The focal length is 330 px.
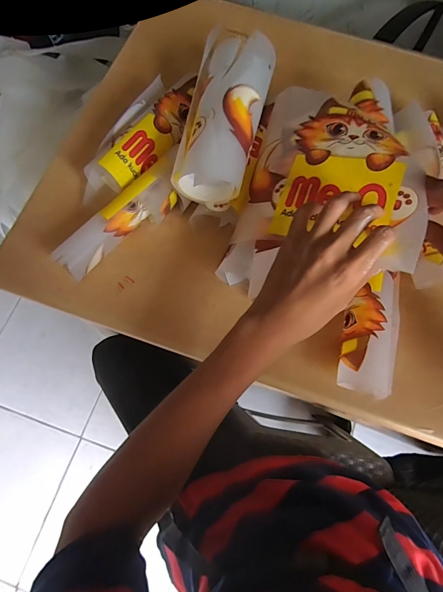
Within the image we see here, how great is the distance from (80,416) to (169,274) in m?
0.85

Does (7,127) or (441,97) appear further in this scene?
(7,127)

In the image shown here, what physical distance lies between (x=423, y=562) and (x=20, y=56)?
3.747ft

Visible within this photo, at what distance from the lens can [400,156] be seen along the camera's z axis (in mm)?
321

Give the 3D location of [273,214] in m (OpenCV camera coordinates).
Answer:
(0.054, -0.084, 0.346)

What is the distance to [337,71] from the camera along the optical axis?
50.2 centimetres

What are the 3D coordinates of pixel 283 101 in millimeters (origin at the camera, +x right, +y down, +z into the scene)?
(75, -234, 401)

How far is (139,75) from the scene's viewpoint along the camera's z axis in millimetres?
500

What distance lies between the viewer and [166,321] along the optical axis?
0.40m

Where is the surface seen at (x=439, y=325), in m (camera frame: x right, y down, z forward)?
(0.263, 0.035, 0.401)

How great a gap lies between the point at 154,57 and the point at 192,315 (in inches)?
15.88

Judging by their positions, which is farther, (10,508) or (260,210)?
(10,508)

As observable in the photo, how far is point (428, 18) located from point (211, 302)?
3.284 feet

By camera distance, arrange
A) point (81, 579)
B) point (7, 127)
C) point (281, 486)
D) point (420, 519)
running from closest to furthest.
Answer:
1. point (81, 579)
2. point (281, 486)
3. point (420, 519)
4. point (7, 127)

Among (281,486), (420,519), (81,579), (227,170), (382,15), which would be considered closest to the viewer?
(81,579)

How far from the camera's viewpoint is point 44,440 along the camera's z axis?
101.2cm

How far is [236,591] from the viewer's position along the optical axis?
31.3 cm

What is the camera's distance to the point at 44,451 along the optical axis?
100.3 cm

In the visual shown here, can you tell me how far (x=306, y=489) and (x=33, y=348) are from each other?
3.301 ft

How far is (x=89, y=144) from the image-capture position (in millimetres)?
464

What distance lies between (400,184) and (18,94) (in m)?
0.80

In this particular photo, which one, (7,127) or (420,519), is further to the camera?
(7,127)

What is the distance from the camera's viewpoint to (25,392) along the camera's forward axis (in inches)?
41.36
